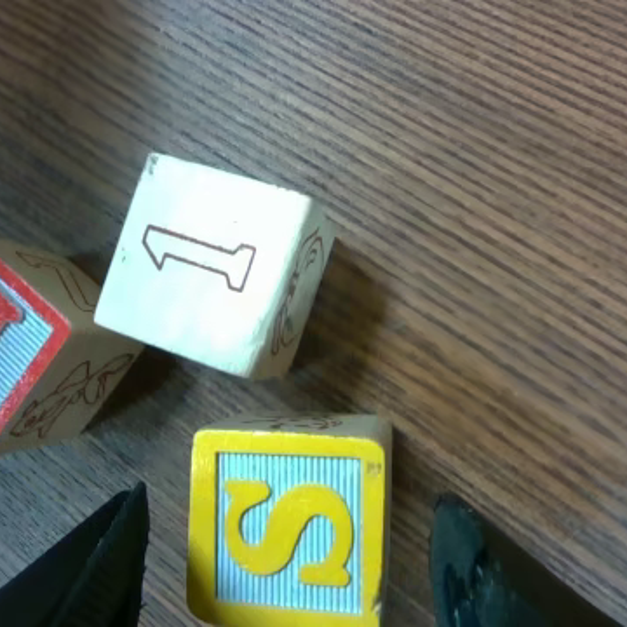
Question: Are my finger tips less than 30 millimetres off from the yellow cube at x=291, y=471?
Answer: Yep

